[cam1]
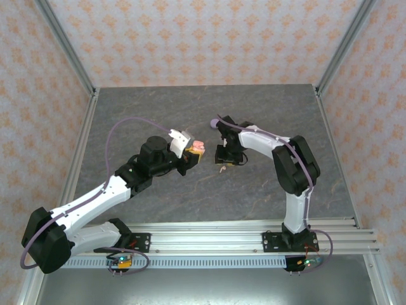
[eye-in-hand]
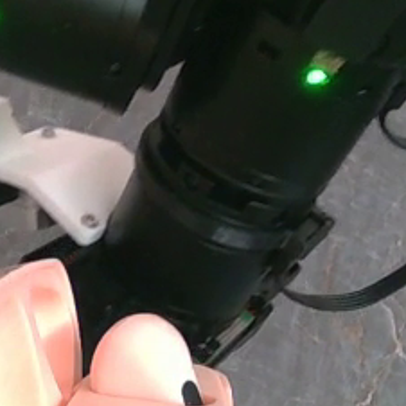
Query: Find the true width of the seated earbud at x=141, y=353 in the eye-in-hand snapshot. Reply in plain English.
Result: It measures about 1.2 centimetres.
